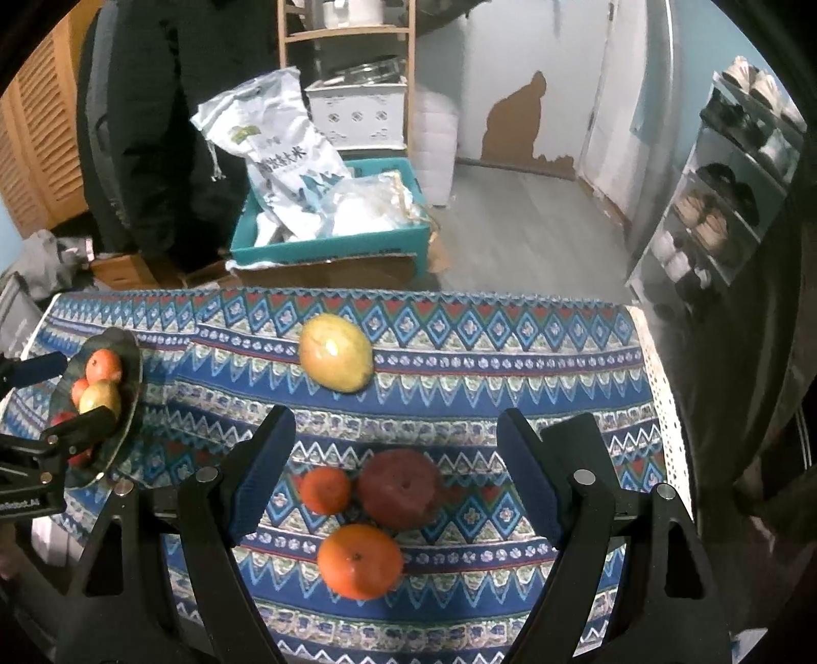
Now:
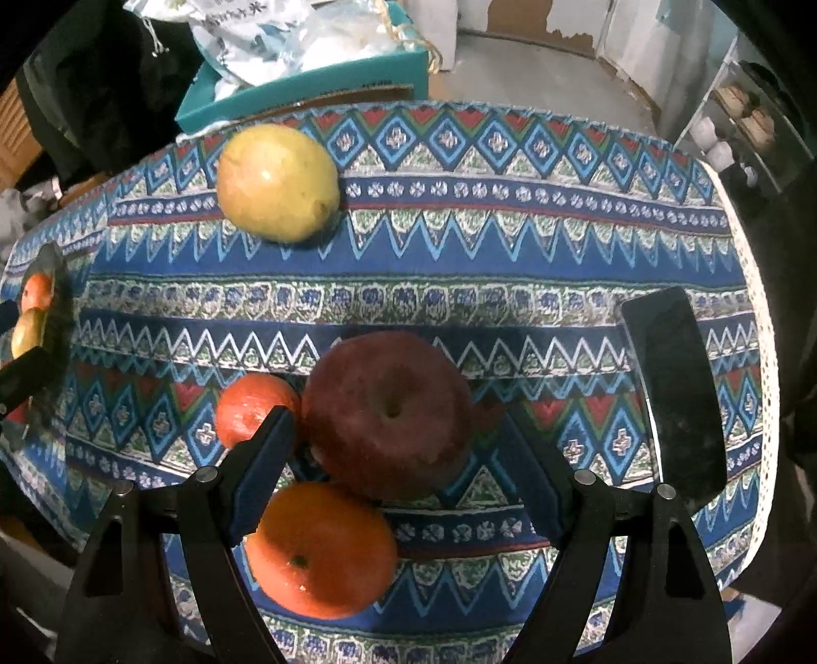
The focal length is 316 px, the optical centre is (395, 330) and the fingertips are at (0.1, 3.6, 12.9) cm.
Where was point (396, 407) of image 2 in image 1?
[408, 484]
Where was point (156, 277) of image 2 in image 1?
[239, 393]
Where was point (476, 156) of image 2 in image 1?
[455, 338]
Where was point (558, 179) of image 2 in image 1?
[508, 349]
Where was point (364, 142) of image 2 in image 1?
[386, 325]
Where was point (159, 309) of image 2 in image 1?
[244, 417]
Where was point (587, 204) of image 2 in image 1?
[526, 365]
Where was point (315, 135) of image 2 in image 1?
[354, 314]
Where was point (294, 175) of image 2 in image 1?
[352, 358]
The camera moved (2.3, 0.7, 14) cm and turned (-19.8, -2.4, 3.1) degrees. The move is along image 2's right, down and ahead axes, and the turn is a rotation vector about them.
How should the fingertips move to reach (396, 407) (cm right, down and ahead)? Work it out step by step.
Same point in image 1: (408, 484)
Lens distortion: too large to triangulate
Depth by eye ≈ 10.5 cm
Right of the camera = (x − centre x) × depth ÷ focal length = (396 − 395) × 10.5 ÷ 316 = 0.0 cm
Down from the camera = (y − centre y) × depth ÷ focal length = (407 − 330) × 10.5 ÷ 316 = 2.6 cm
Offset = (right, down, depth) − fingertips = (0.0, 2.6, 10.5) − (0.1, 3.6, 12.9) = (-0.1, -1.0, -2.4) cm
Between the fingers? maybe
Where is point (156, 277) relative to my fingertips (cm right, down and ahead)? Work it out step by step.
Same point in image 1: (239, 393)
Lens distortion: too large to triangulate
Depth by eye ≈ 18.2 cm
Right of the camera ≈ -17.6 cm
Down from the camera ≈ -4.0 cm
Offset = (right, down, depth) − fingertips = (-17.6, -4.0, 18.2) − (0.1, 3.6, 12.9) = (-17.7, -7.6, 5.3) cm
Between the fingers? no
